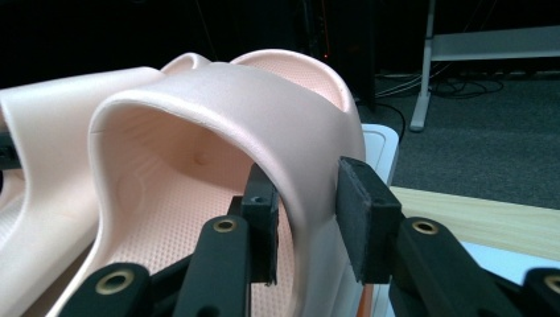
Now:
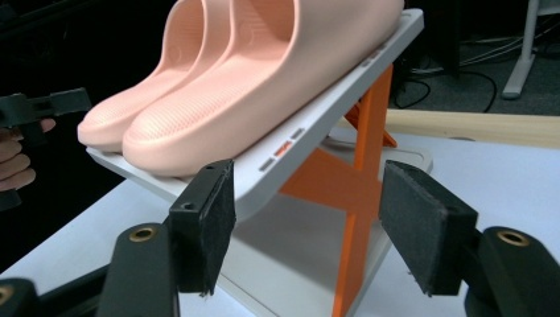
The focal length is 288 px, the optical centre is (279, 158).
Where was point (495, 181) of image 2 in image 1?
hidden
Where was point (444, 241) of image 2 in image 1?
on the gripper
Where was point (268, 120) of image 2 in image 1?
out of view
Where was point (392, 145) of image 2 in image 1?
hidden
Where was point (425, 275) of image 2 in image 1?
on the gripper
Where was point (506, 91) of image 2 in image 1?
[412, 125]
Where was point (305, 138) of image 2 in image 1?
out of view
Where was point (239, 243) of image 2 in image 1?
out of view
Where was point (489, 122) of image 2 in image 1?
[433, 202]
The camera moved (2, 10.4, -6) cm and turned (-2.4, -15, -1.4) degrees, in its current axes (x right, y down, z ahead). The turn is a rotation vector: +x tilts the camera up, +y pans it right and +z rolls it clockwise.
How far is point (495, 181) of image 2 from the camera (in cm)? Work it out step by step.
Match in image 1: hidden, so can't triangulate
Depth by eye: about 29.4 cm
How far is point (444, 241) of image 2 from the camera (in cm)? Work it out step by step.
Match in image 1: it moves with the camera, so can't triangulate
Depth by eye: about 6.8 cm
